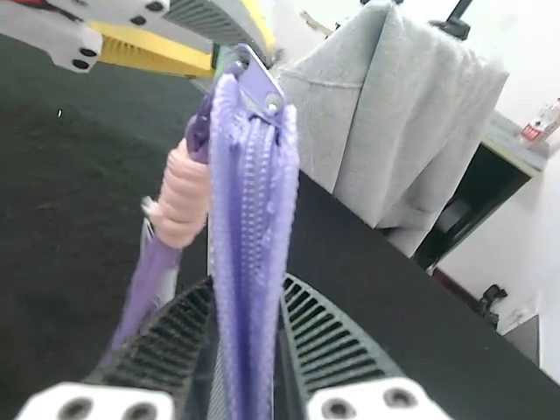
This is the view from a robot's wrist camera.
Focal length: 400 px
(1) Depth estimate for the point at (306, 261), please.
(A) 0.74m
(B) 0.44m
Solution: (B)
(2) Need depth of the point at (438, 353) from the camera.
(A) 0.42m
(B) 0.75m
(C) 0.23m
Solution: (A)
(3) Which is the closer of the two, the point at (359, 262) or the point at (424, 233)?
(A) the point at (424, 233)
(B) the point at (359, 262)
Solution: (B)
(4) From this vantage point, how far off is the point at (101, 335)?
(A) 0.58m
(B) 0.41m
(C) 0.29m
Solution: (C)
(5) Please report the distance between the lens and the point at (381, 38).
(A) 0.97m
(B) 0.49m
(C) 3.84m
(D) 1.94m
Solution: (B)
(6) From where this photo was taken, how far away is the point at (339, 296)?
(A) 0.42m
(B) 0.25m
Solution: (A)
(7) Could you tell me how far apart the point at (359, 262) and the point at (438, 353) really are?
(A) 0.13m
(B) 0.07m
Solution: (A)
